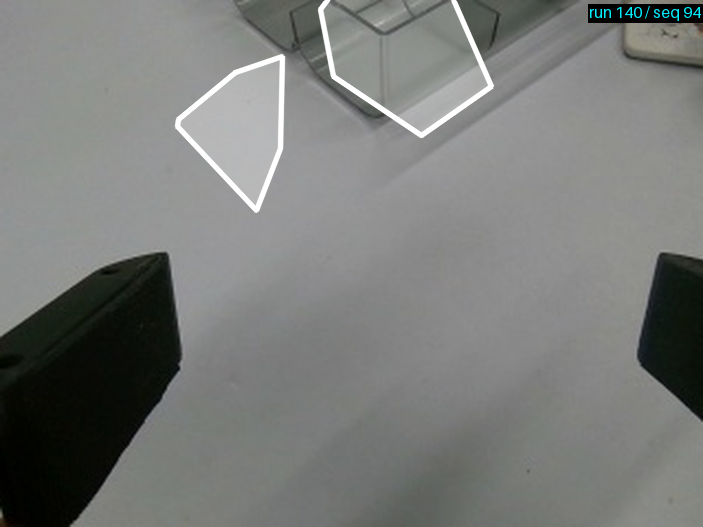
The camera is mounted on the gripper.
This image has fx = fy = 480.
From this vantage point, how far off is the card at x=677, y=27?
About 20.6 cm
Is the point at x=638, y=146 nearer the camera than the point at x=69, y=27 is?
Yes
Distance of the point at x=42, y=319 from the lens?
About 6.8 cm
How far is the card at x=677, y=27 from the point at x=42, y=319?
About 26.1 cm
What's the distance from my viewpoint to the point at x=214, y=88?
About 21.8 cm
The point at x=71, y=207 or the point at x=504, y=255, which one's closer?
The point at x=504, y=255
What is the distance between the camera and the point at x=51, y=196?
About 19.2 cm
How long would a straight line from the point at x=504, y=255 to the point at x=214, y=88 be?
About 14.9 cm
